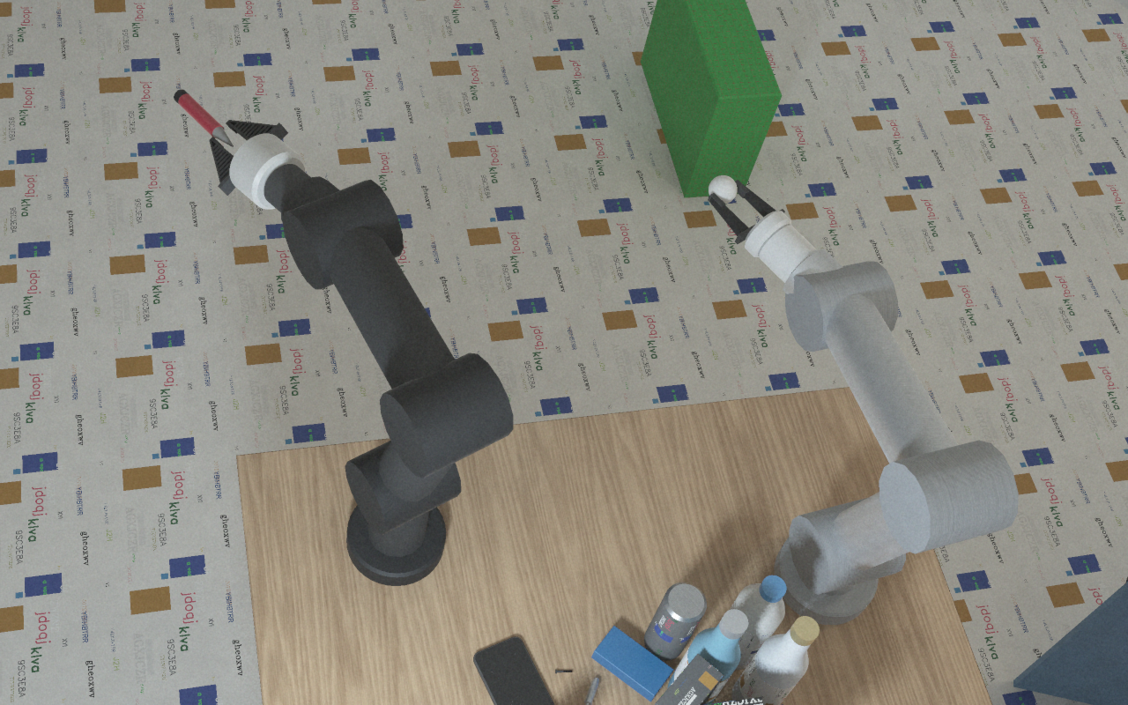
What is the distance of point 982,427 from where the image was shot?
324.8 cm

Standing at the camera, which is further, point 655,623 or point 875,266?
point 875,266

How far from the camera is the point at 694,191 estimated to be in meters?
3.469

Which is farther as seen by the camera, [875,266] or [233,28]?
[233,28]

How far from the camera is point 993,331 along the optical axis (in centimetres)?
340.5

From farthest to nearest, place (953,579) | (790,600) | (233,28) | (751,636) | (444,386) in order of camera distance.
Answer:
1. (233,28)
2. (953,579)
3. (790,600)
4. (751,636)
5. (444,386)

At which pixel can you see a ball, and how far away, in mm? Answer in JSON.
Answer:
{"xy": [723, 188], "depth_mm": 1981}

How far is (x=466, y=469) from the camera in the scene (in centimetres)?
195.6

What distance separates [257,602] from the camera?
1808 millimetres

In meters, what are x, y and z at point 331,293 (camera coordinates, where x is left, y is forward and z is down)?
(0.514, 3.183, -0.132)

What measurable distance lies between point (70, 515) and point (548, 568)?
131.4 centimetres

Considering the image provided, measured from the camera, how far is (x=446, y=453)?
1466 millimetres

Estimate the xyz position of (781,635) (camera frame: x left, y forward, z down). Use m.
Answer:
(-0.258, 1.705, 0.336)

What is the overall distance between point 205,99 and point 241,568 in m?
1.227

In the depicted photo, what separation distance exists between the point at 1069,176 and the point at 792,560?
2197mm

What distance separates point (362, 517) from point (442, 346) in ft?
1.347

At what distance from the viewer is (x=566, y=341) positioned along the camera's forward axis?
3206mm

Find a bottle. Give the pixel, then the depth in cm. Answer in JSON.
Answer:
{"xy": [777, 664], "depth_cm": 169.7}

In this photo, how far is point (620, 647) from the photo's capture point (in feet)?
5.980
